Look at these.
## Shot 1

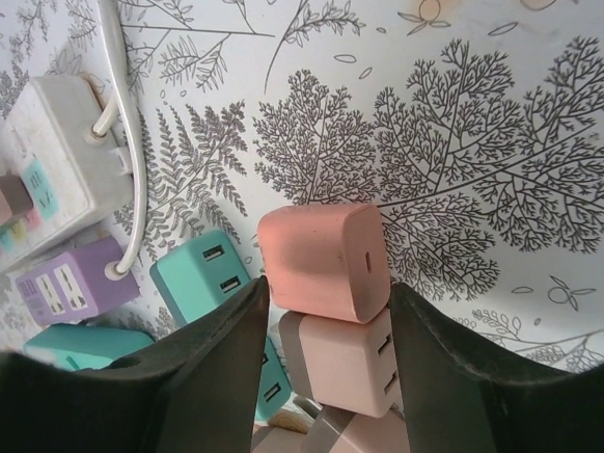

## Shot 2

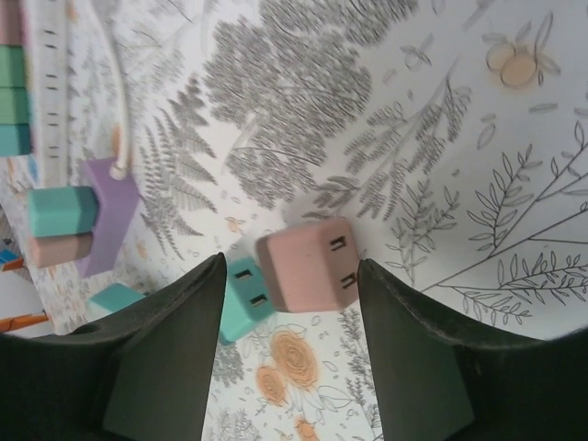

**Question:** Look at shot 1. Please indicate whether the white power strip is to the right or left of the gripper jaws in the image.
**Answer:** left

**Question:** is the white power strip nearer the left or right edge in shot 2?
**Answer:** left

